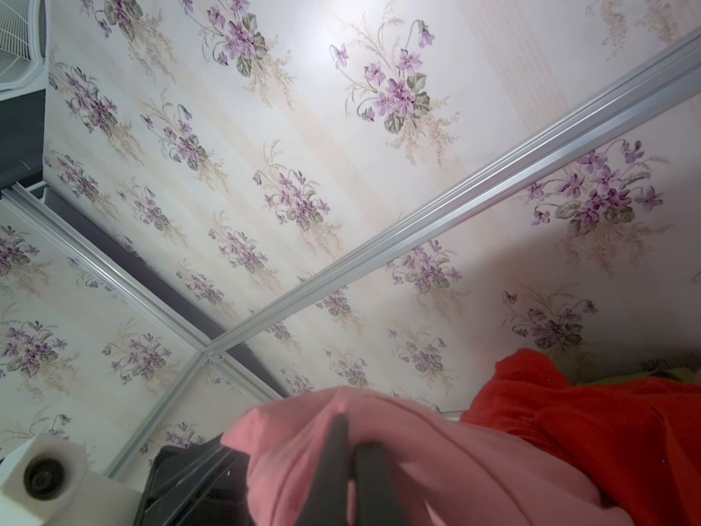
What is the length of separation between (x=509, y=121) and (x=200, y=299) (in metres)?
0.820

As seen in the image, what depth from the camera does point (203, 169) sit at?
1.744ft

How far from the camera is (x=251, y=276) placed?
0.676 metres

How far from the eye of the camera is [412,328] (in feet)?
1.868

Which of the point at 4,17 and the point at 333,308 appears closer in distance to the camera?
the point at 333,308

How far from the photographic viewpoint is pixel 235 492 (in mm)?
178

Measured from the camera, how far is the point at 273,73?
38.1 cm

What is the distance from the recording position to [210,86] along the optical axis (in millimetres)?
426

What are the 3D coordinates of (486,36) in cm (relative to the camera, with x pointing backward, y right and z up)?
(-28.2, 13.0, 20.3)

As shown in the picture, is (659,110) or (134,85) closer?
(659,110)

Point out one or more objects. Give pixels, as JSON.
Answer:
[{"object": "red cloth", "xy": [605, 433]}]

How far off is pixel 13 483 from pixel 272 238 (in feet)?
1.516

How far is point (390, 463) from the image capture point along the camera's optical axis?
80 millimetres

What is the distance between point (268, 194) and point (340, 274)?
0.191 metres

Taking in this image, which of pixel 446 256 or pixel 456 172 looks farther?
pixel 446 256

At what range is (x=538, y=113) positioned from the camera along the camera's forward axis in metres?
0.304

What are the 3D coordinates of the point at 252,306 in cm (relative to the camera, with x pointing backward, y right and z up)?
(-75.3, -25.1, -10.3)

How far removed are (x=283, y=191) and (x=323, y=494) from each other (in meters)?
0.473
